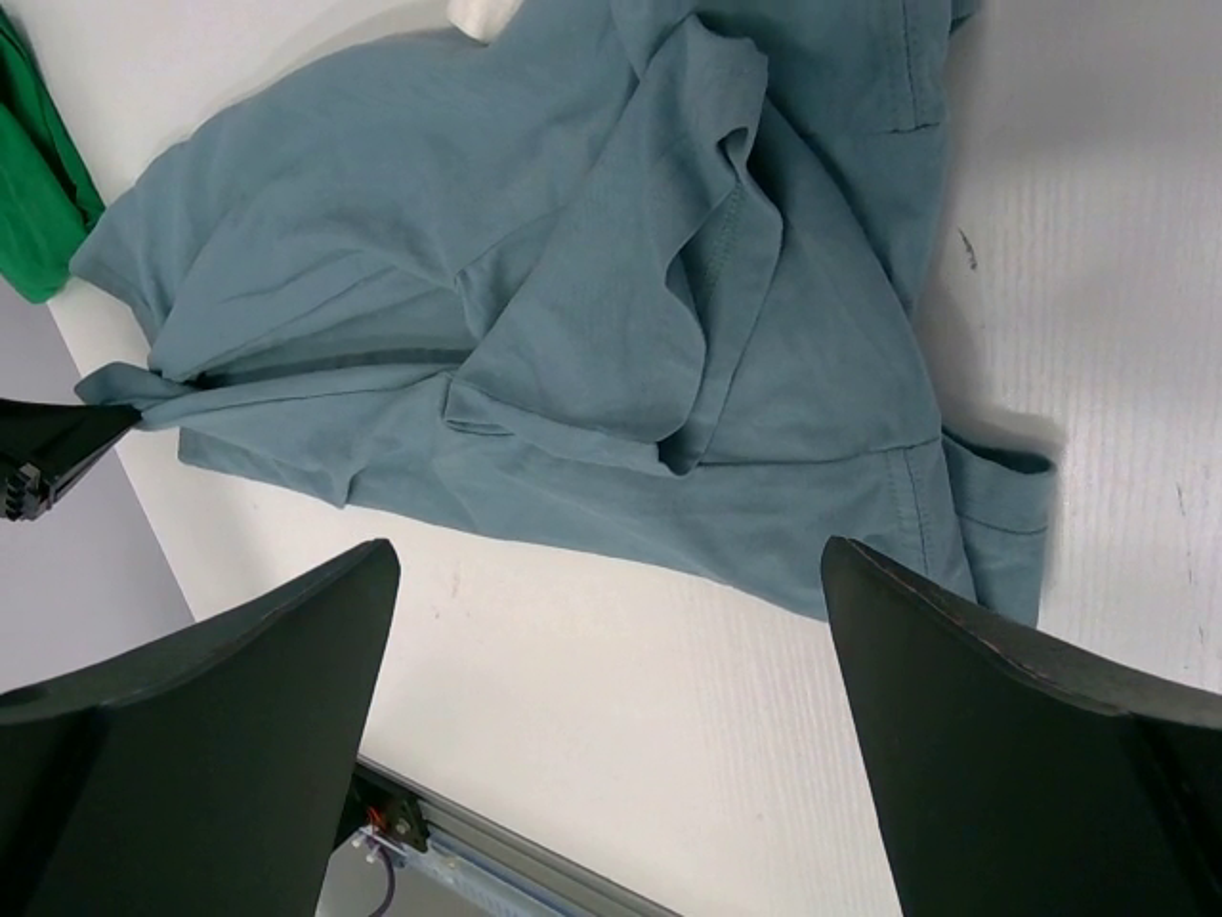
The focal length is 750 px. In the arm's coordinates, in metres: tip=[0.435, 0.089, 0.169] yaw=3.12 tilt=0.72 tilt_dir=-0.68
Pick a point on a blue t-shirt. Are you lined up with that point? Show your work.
Blue t-shirt: at (573, 287)
Where the gripper would land if it went straight down: (838, 370)
Error right in the picture: about -0.105 m
Error up in the picture: about 0.015 m
Picture right, in the arm's axes = (cos(yaw), sin(yaw)) = (cos(3.12), sin(3.12)) = (-1.000, 0.022)
Picture up, in the arm's axes = (-sin(yaw), cos(yaw)) = (-0.022, -1.000)
Move = error right * picture right + error up * picture up = -0.105 * (-1.000, 0.022) + 0.015 * (-0.022, -1.000) = (0.105, -0.017) m
Target = tip + move = (0.435, 0.089) + (0.105, -0.017) = (0.540, 0.072) m
Length of the move = sqrt(0.105^2 + (-0.017)^2) = 0.106 m
Lined up (within 0.02 m)? 0.106 >= 0.02, so no
